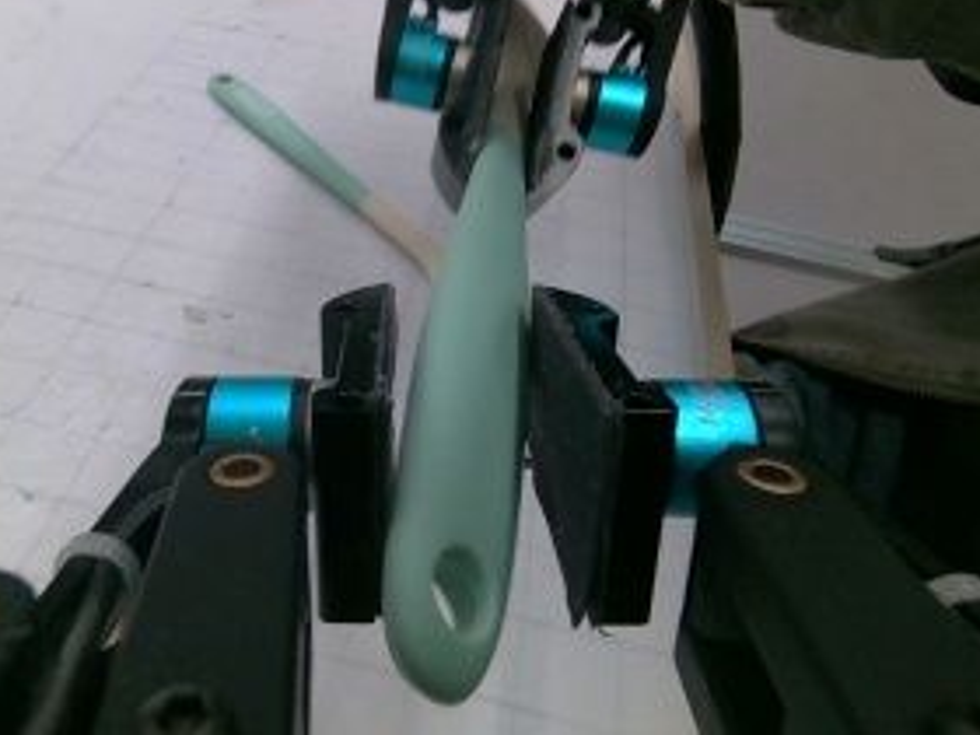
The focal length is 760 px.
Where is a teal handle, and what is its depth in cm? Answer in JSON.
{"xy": [453, 533], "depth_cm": 7.8}
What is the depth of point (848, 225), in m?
1.299
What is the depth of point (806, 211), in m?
1.313
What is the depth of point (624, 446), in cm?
7.4
